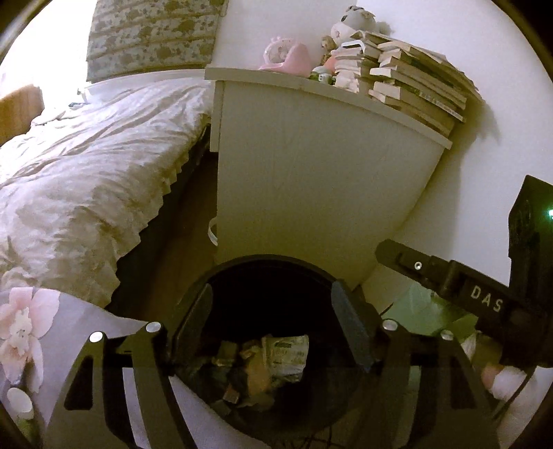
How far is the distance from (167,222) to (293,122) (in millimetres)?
676

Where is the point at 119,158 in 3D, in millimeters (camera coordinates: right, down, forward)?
(-493, -232, 528)

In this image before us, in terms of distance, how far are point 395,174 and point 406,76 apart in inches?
9.96

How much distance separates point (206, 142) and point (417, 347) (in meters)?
1.39

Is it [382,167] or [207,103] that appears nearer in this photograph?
[382,167]

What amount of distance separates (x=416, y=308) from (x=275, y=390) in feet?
1.14

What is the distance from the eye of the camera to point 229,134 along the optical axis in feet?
1.28

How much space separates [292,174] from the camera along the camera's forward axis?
46.1 centimetres

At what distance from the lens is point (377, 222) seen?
1.895 ft

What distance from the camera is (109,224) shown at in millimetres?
402

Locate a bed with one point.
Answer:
[79, 162]

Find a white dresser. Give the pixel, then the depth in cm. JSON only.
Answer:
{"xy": [310, 179], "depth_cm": 47.2}

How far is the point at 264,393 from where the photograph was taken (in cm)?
36.3

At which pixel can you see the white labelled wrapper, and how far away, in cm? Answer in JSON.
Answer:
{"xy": [286, 353], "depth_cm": 40.0}

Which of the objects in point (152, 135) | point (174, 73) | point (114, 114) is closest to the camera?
point (152, 135)

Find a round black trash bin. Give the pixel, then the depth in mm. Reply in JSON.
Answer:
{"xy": [269, 266], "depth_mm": 347}

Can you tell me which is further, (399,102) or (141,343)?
(399,102)

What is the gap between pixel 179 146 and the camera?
0.75 metres

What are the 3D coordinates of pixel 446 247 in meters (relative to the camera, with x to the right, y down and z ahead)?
(0.464, 0.045, 0.426)

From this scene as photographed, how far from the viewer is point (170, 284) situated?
785 millimetres

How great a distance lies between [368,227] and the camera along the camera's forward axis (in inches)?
23.24

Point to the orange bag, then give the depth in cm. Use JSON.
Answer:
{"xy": [257, 376], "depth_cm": 38.1}
